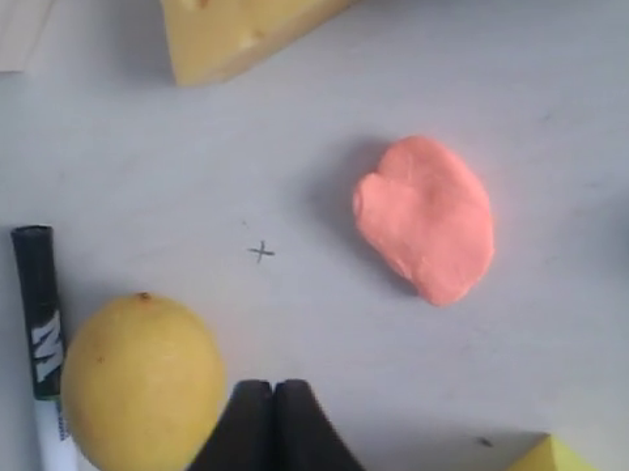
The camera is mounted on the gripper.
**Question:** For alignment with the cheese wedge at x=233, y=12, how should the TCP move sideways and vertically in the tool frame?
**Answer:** Approximately 0.011 m left and 0.073 m up.

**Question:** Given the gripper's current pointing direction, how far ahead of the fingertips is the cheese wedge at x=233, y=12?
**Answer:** About 0.108 m.

